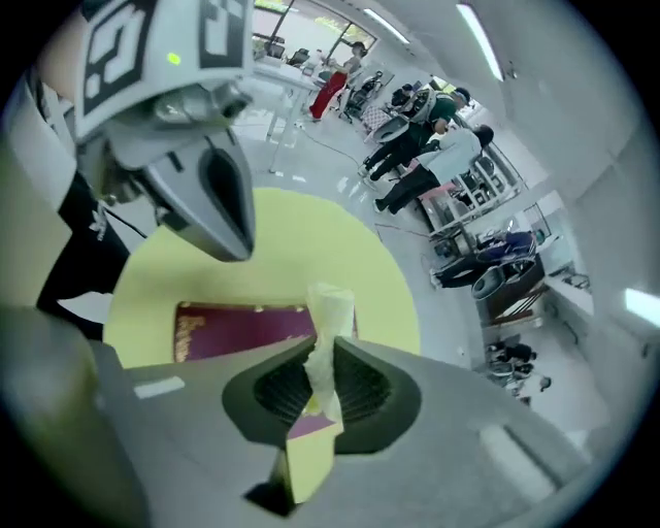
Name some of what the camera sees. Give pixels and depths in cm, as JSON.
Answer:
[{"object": "cloth", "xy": [328, 328], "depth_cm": 10.0}, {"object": "book", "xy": [244, 328], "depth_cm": 14.2}]

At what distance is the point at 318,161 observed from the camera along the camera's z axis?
66.52 inches

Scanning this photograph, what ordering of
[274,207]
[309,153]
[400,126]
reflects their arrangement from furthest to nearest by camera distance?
[309,153]
[400,126]
[274,207]

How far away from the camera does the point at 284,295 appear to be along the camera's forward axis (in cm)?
22.0

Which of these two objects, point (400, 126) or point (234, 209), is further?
point (400, 126)

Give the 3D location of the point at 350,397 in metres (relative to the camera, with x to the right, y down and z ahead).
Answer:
(0.015, 0.085, 0.076)

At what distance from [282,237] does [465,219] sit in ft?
10.51

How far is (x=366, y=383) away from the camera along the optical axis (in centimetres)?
6.3

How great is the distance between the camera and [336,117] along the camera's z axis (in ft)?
9.02

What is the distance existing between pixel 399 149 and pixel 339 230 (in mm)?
1871

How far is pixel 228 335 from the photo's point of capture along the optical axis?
0.13 m

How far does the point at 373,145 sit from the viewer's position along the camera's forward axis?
2967 millimetres

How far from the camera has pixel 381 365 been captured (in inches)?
2.34

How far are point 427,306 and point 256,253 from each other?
7.042 ft

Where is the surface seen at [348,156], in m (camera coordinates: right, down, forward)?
(0.338, -1.584, 2.114)

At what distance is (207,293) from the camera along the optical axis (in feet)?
0.56

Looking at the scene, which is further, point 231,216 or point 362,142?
point 362,142

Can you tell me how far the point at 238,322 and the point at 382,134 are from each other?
2.04 metres
